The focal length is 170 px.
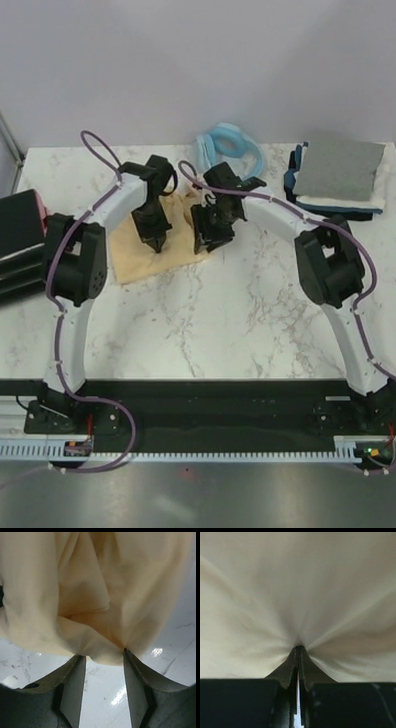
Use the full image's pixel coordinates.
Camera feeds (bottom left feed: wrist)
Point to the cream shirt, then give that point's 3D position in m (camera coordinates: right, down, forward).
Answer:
(98, 591), at (0.001, -0.030, 0.130)

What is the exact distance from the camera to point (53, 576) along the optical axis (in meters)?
0.113

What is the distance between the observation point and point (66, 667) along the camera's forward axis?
0.104m

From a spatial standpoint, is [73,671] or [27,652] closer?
[73,671]

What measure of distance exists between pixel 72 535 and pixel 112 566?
0.034 meters

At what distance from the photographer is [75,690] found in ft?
0.325

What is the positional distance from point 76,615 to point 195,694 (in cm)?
12.1

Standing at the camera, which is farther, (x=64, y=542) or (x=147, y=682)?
(x=64, y=542)

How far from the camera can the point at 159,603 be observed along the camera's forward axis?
122mm

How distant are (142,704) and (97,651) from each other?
0.082 m

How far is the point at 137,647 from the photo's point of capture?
14.5cm

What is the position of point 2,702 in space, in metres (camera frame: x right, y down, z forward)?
(-0.021, 0.016, 0.038)

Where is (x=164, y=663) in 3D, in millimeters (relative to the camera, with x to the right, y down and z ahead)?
(60, 30, 148)

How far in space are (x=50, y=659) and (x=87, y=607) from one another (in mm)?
112

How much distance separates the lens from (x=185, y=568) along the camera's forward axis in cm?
10.7

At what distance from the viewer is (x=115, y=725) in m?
0.225

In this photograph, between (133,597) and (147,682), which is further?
(133,597)

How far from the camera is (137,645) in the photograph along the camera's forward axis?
14.4 cm
